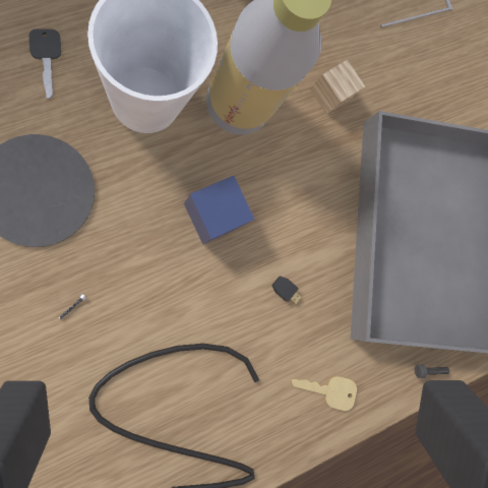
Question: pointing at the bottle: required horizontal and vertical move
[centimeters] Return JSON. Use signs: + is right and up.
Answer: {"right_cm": 3.3, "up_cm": 9.7}

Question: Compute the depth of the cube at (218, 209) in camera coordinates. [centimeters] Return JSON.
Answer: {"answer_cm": 36.0}

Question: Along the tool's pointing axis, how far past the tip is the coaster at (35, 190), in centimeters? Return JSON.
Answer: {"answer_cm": 26.2}

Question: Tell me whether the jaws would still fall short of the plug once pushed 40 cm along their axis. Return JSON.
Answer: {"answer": false}

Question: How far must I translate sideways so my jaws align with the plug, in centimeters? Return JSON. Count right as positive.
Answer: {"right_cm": 6.3}

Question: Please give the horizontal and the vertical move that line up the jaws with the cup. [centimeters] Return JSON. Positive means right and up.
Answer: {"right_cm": -4.5, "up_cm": 10.5}

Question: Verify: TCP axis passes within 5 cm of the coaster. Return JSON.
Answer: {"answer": false}

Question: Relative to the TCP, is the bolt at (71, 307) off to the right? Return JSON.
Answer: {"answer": false}

